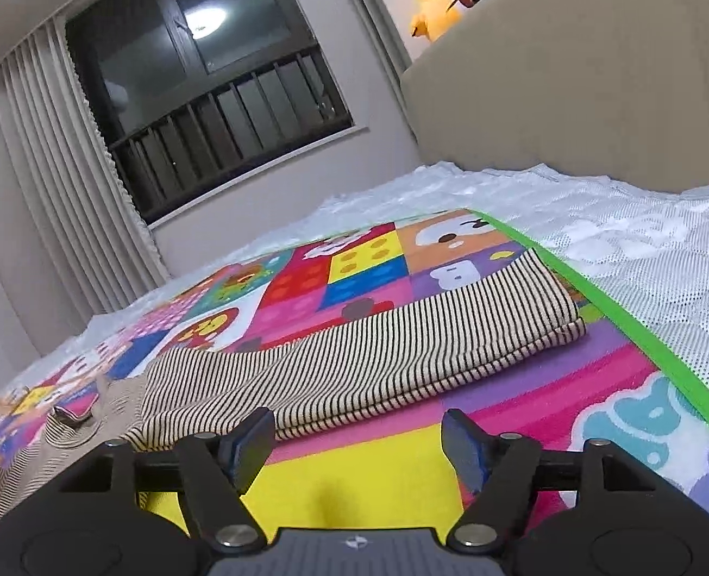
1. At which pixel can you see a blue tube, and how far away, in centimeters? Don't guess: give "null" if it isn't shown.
null
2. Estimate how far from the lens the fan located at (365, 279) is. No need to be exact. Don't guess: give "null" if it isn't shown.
null
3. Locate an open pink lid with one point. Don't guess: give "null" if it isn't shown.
null
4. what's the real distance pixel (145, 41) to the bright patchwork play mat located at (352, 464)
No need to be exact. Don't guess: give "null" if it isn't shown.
254 centimeters
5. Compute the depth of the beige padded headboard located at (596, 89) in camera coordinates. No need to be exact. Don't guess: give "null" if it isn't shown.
39 centimeters
